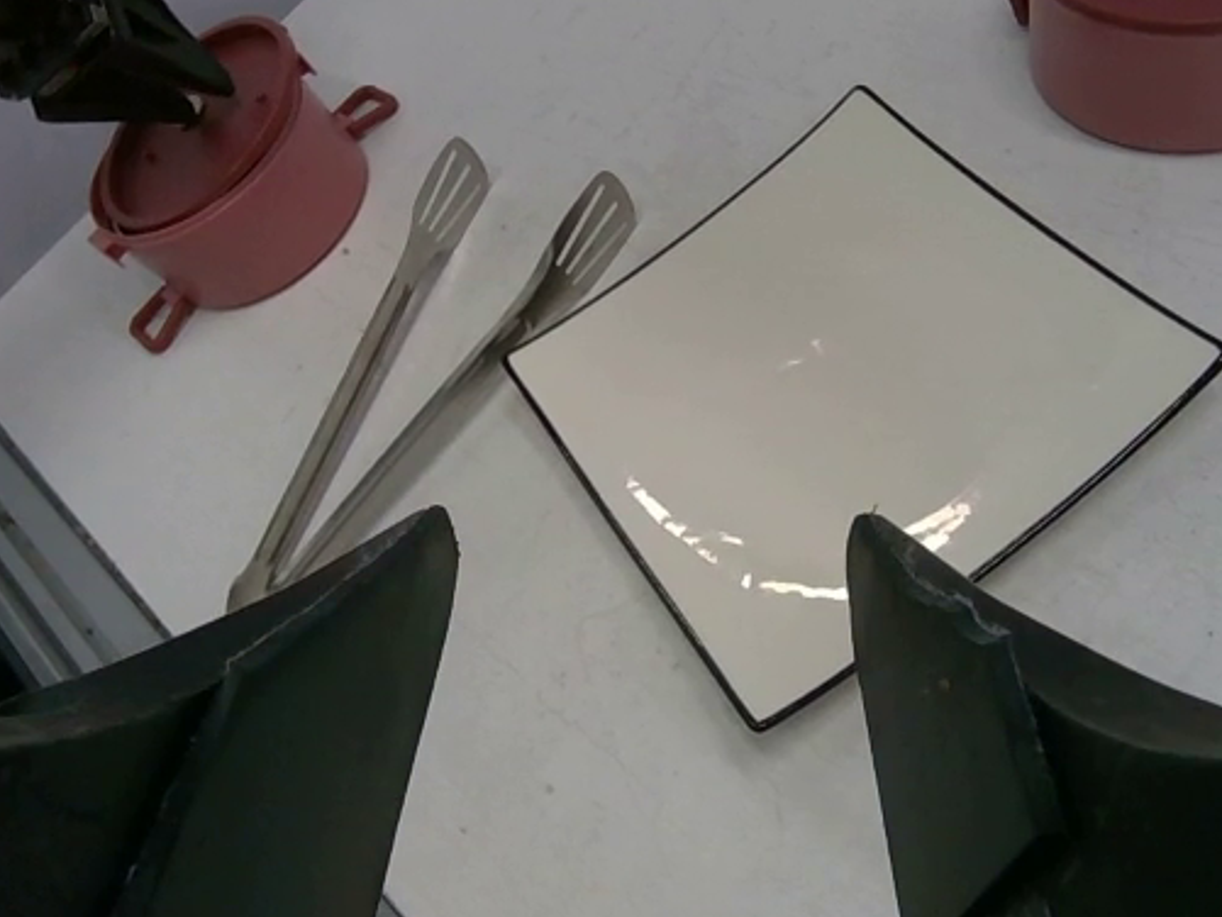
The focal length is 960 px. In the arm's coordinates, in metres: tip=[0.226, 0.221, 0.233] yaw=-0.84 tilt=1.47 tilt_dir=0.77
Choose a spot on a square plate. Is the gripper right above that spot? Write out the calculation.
Square plate: pixel (869, 337)
Spot straight below the gripper: (877, 814)
Error right in the picture ≈ 0.018 m
Error up in the picture ≈ 0.181 m
Picture right, in the arm's axes = (cos(yaw), sin(yaw)) = (cos(-0.84), sin(-0.84)) = (0.667, -0.745)
Picture up, in the arm's axes = (-sin(yaw), cos(yaw)) = (0.745, 0.667)
Move = error right × picture right + error up × picture up = 0.018 × (0.667, -0.745) + 0.181 × (0.745, 0.667) = (0.147, 0.107) m
Target = tip + move = (0.226, 0.221) + (0.147, 0.107) = (0.373, 0.328) m
Distance to move = √(0.147² + 0.107²) = 0.182 m
Lined up (within 0.02 m)? 0.182 ≥ 0.02, so no
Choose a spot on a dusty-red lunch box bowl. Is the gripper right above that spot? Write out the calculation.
Dusty-red lunch box bowl: pixel (230, 203)
Spot straight below the gripper: (877, 814)
Error right in the picture ≈ -0.299 m
Error up in the picture ≈ 0.307 m
Picture right, in the arm's axes = (cos(yaw), sin(yaw)) = (cos(-0.84), sin(-0.84)) = (0.667, -0.745)
Picture up, in the arm's axes = (-sin(yaw), cos(yaw)) = (0.745, 0.667)
Move = error right × picture right + error up × picture up = -0.299 × (0.667, -0.745) + 0.307 × (0.745, 0.667) = (0.029, 0.428) m
Target = tip + move = (0.226, 0.221) + (0.029, 0.428) = (0.255, 0.649) m
Distance to move = √(0.029² + 0.428²) = 0.429 m
Lined up (within 0.02 m)? 0.429 ≥ 0.02, so no
